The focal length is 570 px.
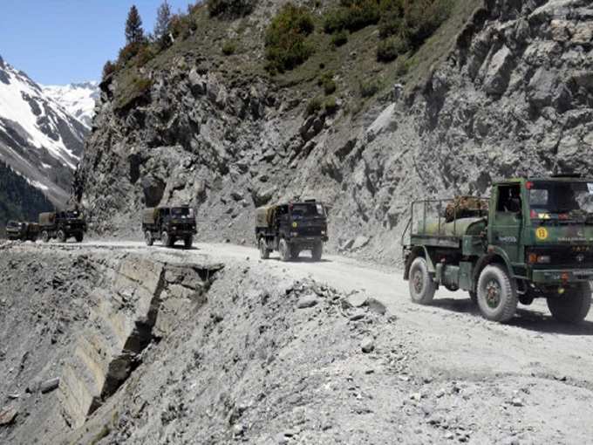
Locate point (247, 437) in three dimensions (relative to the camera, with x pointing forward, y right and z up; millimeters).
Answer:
(7773, -671, -2927)

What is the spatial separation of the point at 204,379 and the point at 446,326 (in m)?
5.63

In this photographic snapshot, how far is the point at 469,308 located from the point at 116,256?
17.5 meters

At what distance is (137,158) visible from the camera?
161 ft

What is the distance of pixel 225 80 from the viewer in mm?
46281

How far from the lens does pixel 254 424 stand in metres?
8.02

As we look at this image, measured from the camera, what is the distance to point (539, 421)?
6.51m

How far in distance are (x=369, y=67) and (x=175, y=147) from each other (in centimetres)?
1769

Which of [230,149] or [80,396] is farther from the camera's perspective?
[230,149]

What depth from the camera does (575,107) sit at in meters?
18.6

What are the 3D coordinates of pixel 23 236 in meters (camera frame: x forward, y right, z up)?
(45.81, -21.87, -1.08)

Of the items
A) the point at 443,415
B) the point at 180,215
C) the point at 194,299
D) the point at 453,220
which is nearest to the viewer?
the point at 443,415

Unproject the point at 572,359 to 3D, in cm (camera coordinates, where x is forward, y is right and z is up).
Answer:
(891, 431, -213)

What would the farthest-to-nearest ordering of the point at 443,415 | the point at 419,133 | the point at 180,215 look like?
the point at 180,215 > the point at 419,133 > the point at 443,415

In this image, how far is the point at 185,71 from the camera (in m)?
48.3

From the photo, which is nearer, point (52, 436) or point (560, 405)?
point (560, 405)

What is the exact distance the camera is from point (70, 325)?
81.9 feet

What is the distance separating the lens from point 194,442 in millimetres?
9703

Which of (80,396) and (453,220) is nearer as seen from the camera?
(453,220)

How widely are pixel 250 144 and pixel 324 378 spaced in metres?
36.2

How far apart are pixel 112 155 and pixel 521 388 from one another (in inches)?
1923

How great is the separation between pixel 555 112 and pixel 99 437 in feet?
56.4

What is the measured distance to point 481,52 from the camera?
2334 cm
